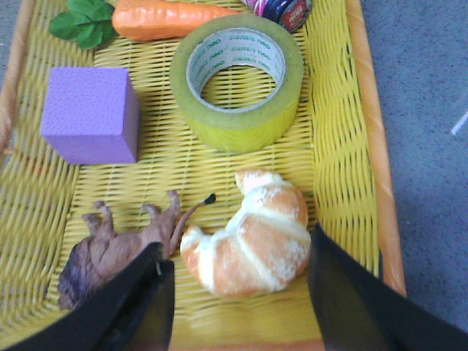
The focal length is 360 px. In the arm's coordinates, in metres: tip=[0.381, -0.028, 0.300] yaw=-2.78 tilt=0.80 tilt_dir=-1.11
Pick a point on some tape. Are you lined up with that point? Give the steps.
Tape: at (223, 43)
Where the gripper would land, going straight down: (262, 304)
Offset right in the image ≈ -0.023 m
Offset up in the image ≈ 0.216 m
Image right, in the arm's axes = (cos(yaw), sin(yaw)) = (cos(-2.78), sin(-2.78)) = (-0.935, -0.354)
Image up, in the arm's axes = (-sin(yaw), cos(yaw)) = (0.354, -0.935)
Move = offset right × image right + offset up × image up = -0.023 × (-0.935, -0.354) + 0.216 × (0.354, -0.935) = (0.098, -0.194) m
New position = tip + move = (0.381, -0.028) + (0.098, -0.194) = (0.479, -0.222) m
Length of the move = √(0.098² + (-0.194)²) = 0.217 m
Lined up (within 0.02 m)? 0.217 ≥ 0.02, so no
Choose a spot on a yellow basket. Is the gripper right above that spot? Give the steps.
Yellow basket: at (332, 155)
Where the gripper would land, going straight down: (262, 304)
Offset right in the image ≈ 0.062 m
Offset up in the image ≈ 0.109 m
Image right, in the arm's axes = (cos(yaw), sin(yaw)) = (cos(-2.78), sin(-2.78)) = (-0.935, -0.354)
Image up, in the arm's axes = (-sin(yaw), cos(yaw)) = (0.354, -0.935)
Move = offset right × image right + offset up × image up = 0.062 × (-0.935, -0.354) + 0.109 × (0.354, -0.935) = (-0.019, -0.124) m
New position = tip + move = (0.381, -0.028) + (-0.019, -0.124) = (0.362, -0.152) m
Length of the move = √((-0.019)² + (-0.124)²) = 0.125 m
Lined up (within 0.02 m)? 0.125 ≥ 0.02, so no
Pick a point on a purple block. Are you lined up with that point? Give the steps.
Purple block: at (91, 109)
Where the gripper would land, going straight down: (262, 304)
Offset right in the image ≈ -0.123 m
Offset up in the image ≈ 0.139 m
Image right, in the arm's axes = (cos(yaw), sin(yaw)) = (cos(-2.78), sin(-2.78)) = (-0.935, -0.354)
Image up, in the arm's axes = (-sin(yaw), cos(yaw)) = (0.354, -0.935)
Move = offset right × image right + offset up × image up = -0.123 × (-0.935, -0.354) + 0.139 × (0.354, -0.935) = (0.164, -0.086) m
New position = tip + move = (0.381, -0.028) + (0.164, -0.086) = (0.545, -0.114) m
Length of the move = √(0.164² + (-0.086)²) = 0.185 m
Lined up (within 0.02 m)? 0.185 ≥ 0.02, so no
